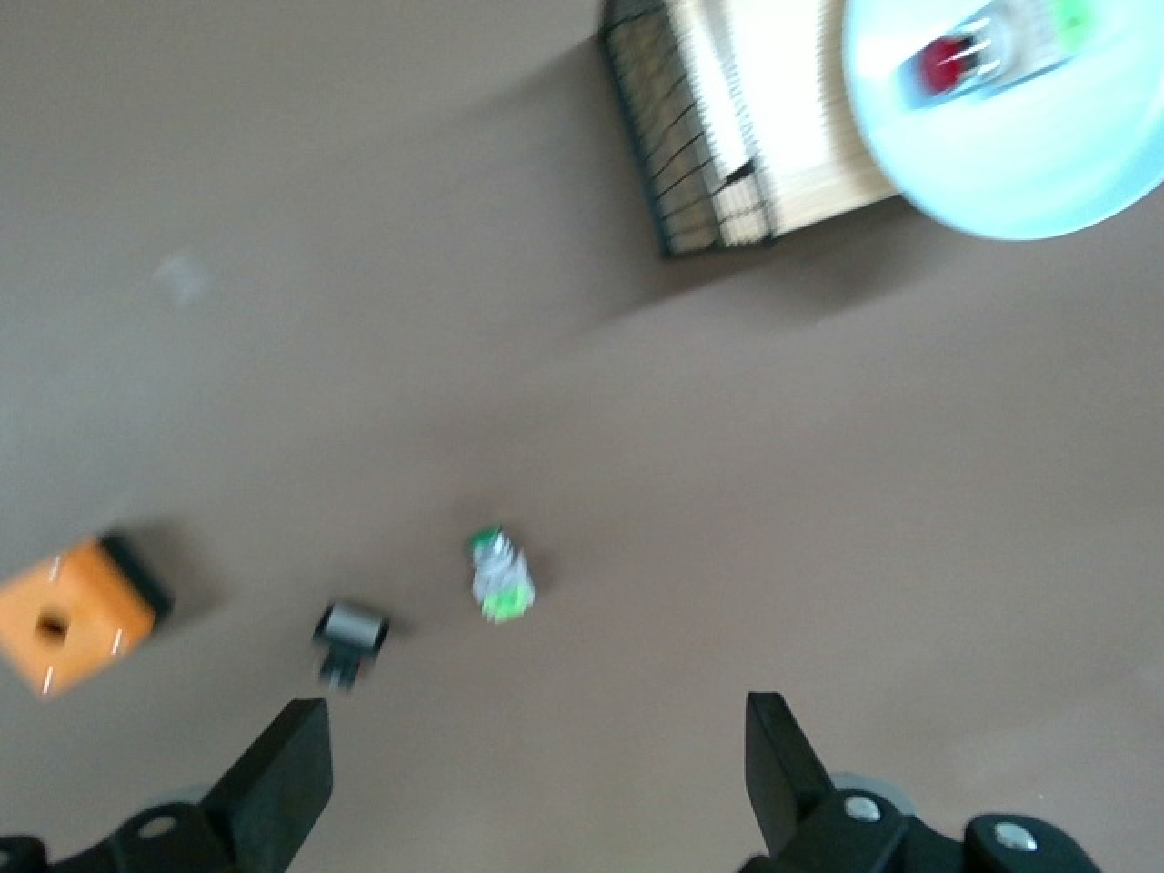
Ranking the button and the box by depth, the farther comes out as the box.
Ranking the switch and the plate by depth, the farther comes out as the switch.
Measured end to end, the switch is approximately 7.2 centimetres.
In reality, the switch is 4.4 centimetres wide.
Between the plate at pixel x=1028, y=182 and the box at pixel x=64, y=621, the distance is 64.7 centimetres.
